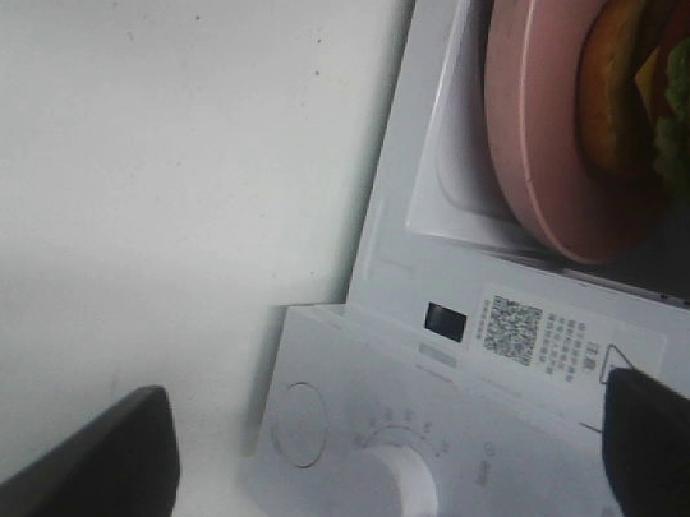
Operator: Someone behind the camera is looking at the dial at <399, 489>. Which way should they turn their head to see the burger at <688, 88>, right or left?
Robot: right
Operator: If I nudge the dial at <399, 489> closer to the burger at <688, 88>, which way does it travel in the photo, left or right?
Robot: right
